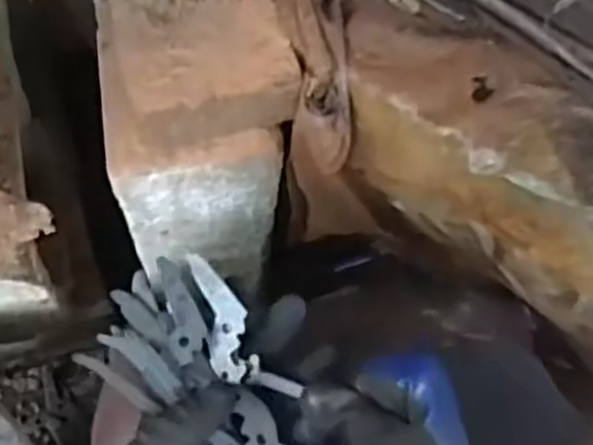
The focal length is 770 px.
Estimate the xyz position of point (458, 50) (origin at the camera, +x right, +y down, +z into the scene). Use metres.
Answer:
(0.107, -0.113, 0.511)

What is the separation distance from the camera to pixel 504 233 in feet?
1.725

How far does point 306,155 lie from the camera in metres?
0.538

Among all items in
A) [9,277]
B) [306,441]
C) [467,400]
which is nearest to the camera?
[306,441]

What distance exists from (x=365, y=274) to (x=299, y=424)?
0.578m

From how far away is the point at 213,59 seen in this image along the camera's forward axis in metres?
0.503

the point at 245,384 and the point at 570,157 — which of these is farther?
the point at 570,157

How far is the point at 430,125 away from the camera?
50.1cm

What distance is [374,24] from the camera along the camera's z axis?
20.52 inches

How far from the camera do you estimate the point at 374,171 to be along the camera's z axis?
57.1 centimetres

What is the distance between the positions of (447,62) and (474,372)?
200 mm

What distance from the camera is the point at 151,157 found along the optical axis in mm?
531

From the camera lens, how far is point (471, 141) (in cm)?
49.1

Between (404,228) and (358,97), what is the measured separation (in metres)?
0.162

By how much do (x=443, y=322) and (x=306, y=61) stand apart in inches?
7.65

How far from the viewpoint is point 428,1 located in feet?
1.740

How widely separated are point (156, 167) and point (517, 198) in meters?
0.242

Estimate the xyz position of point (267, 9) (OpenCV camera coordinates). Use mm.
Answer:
(-20, -145, 523)

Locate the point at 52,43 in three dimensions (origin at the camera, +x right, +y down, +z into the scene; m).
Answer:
(-0.281, -0.205, 0.883)

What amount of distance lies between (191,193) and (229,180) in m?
0.031

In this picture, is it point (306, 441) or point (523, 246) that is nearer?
point (306, 441)

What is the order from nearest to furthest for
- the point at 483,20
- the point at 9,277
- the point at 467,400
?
the point at 467,400
the point at 483,20
the point at 9,277

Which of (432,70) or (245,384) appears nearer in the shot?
(245,384)
